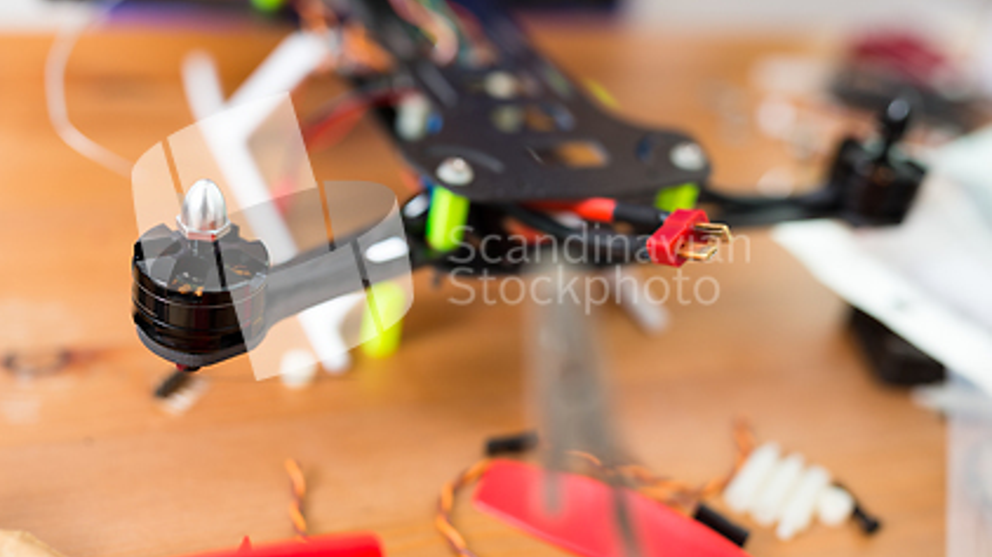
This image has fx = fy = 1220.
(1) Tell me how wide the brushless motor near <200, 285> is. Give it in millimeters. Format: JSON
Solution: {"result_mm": 27}
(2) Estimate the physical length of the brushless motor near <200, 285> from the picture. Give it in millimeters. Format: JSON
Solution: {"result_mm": 39}
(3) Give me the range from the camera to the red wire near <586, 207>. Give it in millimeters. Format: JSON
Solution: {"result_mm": 299}
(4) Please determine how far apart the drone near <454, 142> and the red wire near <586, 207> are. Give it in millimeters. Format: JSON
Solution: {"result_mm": 38}
